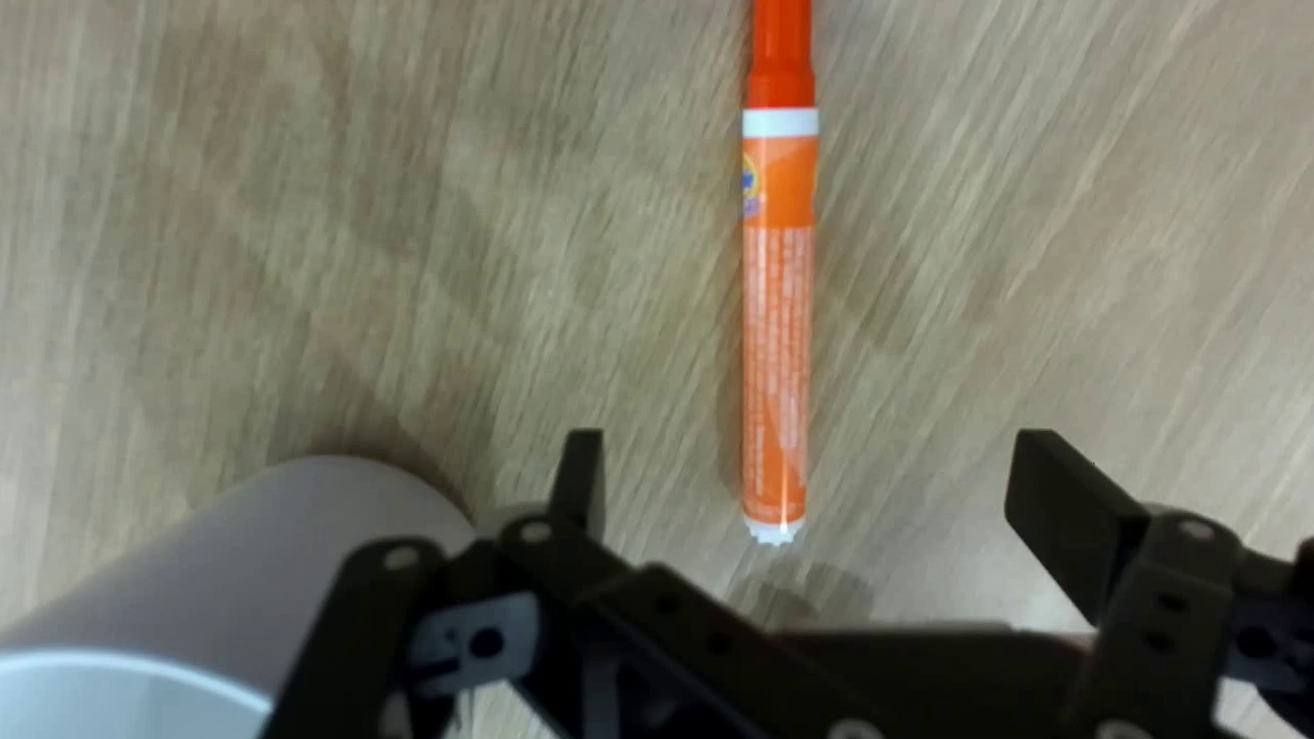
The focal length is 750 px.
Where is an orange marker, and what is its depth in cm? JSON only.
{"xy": [782, 99], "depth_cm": 15.3}
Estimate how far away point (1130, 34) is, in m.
0.163
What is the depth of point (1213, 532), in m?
0.115
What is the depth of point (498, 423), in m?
0.191
